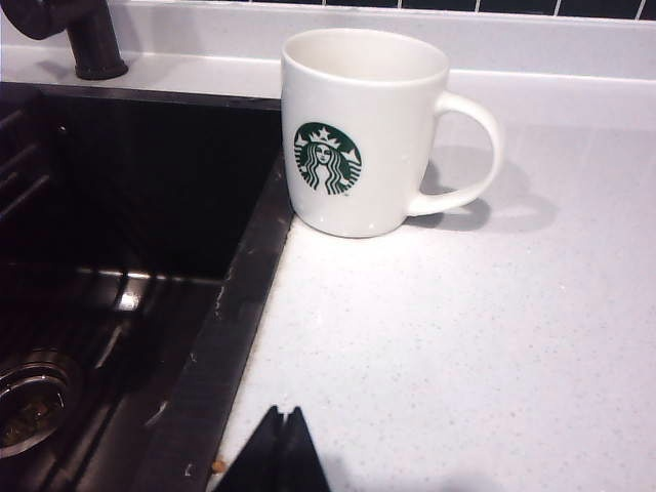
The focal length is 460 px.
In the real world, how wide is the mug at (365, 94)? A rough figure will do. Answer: Approximately 0.11 m
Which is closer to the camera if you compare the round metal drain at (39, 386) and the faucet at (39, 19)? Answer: The faucet
